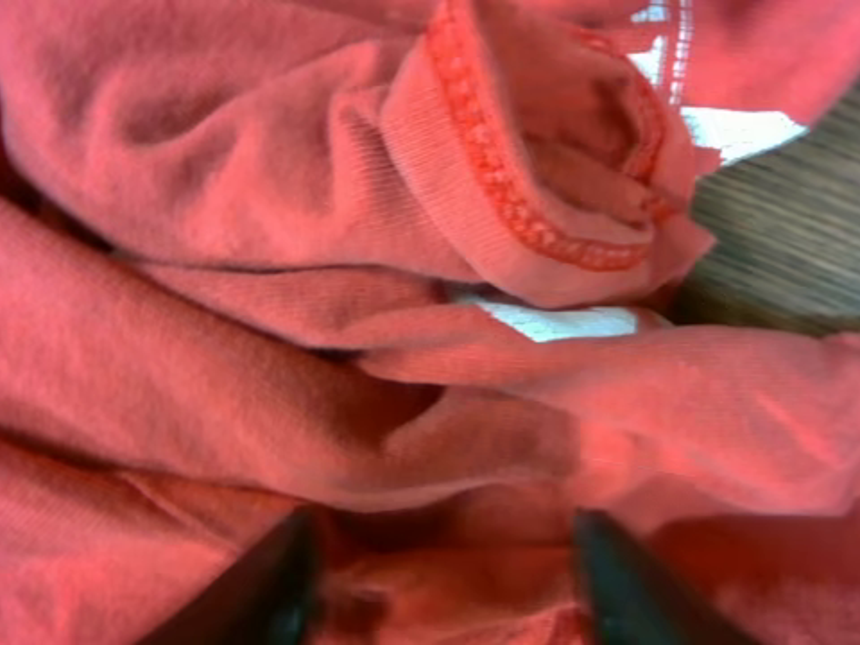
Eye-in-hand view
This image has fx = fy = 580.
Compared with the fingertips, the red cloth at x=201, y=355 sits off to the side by 0.035 m left.
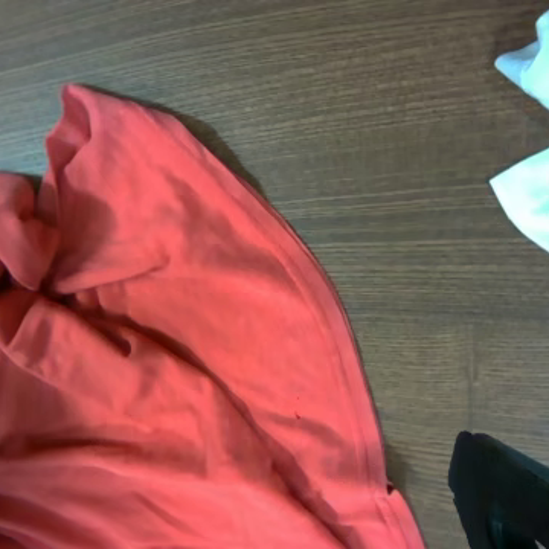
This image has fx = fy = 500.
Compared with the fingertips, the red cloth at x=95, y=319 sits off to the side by 0.089 m left.
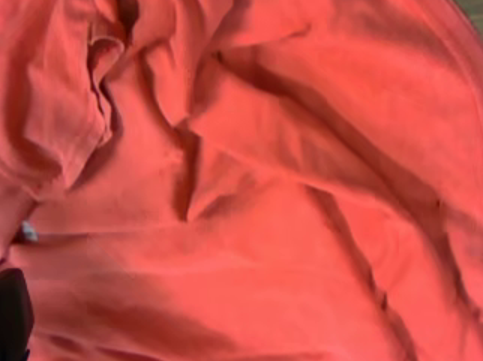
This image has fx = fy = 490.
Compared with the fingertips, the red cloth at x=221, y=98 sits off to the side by 0.033 m left.
